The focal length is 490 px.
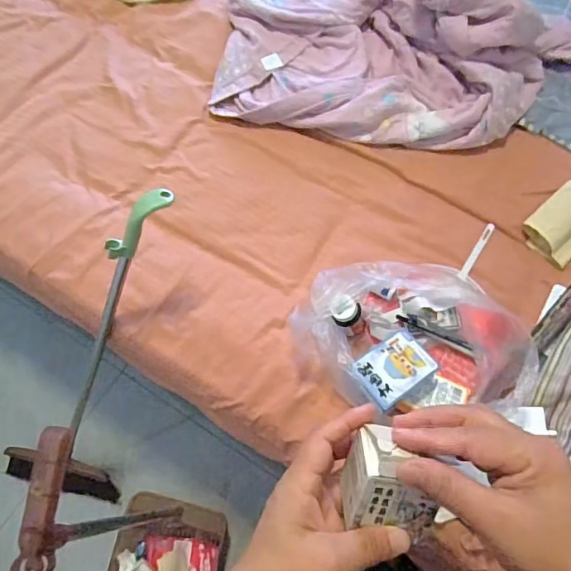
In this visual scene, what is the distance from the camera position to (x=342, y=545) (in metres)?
0.286

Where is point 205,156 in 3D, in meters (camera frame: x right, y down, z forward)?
(-0.155, -0.249, 0.940)

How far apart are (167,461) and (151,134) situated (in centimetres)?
79.3

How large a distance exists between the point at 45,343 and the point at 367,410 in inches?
49.57

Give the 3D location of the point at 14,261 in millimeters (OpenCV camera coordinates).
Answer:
(-478, -43, 856)

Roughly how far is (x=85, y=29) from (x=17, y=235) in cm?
52.8

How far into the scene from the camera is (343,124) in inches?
36.31

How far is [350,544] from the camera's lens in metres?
0.287

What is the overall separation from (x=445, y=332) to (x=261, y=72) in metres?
0.644

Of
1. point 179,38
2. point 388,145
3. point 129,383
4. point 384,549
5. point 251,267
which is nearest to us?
point 384,549

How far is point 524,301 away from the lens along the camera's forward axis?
0.865 metres

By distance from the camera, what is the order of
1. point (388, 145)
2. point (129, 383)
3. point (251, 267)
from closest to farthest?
point (251, 267)
point (388, 145)
point (129, 383)

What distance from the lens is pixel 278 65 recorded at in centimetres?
101.4

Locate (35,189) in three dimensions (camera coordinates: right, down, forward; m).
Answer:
(-0.478, -0.183, 0.931)

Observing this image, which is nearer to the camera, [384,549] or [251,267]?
[384,549]

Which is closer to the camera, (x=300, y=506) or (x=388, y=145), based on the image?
(x=300, y=506)

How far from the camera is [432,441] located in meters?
0.290

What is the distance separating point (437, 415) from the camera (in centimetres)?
31.0

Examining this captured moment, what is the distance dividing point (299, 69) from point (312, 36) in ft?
0.281

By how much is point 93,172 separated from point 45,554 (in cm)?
67.5

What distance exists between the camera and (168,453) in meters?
1.232

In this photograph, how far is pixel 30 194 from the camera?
0.931 m

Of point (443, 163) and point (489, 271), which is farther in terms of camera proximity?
point (443, 163)
